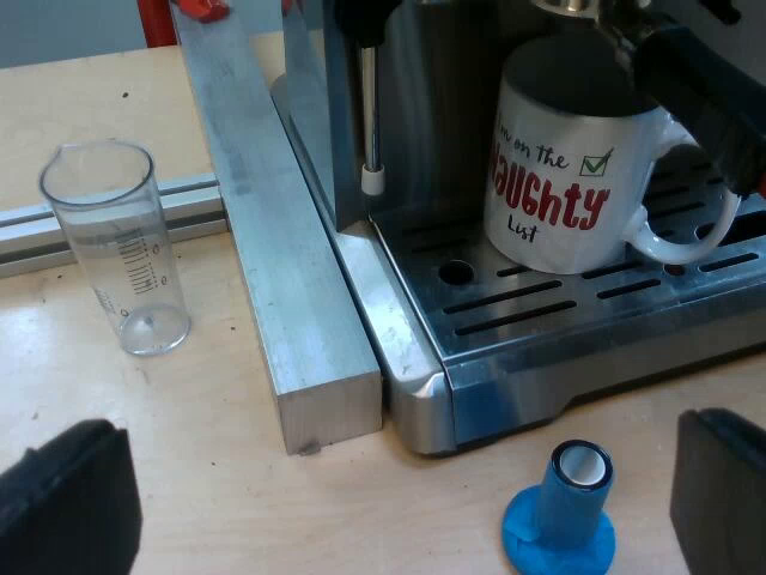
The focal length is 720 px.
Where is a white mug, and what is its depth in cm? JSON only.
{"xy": [578, 143], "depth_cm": 32.2}
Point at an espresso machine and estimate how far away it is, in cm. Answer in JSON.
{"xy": [487, 344], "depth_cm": 34.9}
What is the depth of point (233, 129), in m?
0.487
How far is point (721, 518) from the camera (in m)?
0.108
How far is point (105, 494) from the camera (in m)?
0.104
